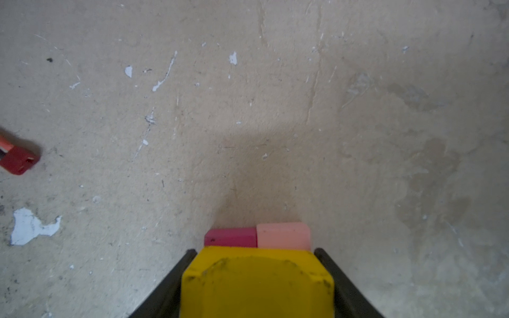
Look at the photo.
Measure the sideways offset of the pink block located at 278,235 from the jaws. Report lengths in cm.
1.4 centimetres to the right
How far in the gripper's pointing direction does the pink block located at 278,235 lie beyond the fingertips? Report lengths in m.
0.007 metres
